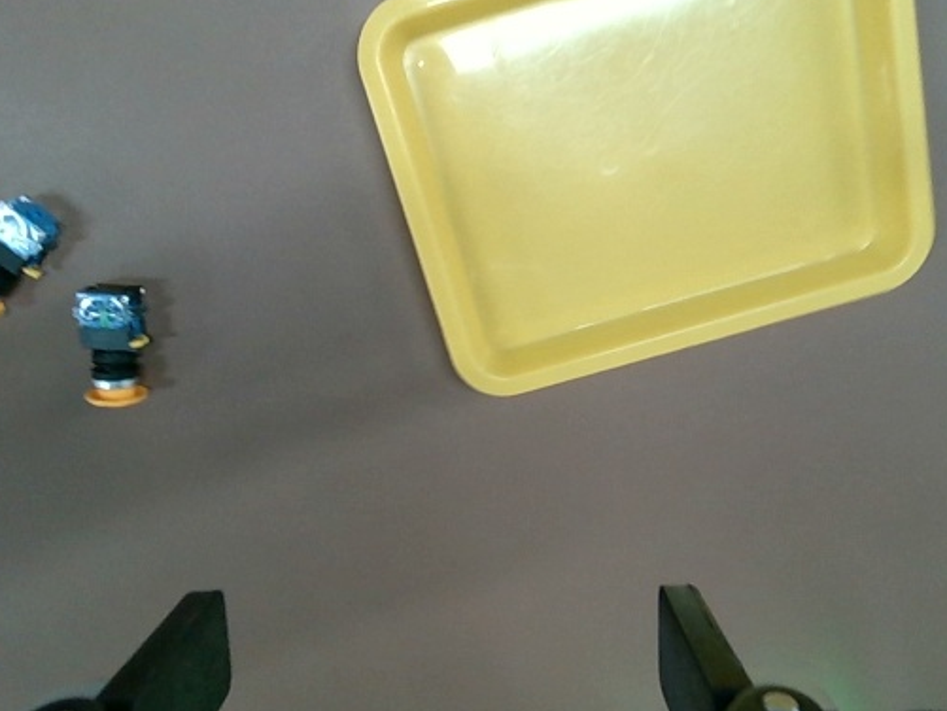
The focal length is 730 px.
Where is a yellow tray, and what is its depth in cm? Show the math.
Location: (653, 123)
Edges: (404, 208), (918, 59)
Apparent size = sqrt((918 - 404)^2 + (208 - 59)^2) = 535 px
Real size: about 33.4 cm
Depth = focal length * real size / apparent size = 730 * 33.4 / 535 = 45.6 cm
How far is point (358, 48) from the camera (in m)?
0.460
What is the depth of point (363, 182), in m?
0.487
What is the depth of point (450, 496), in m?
0.562
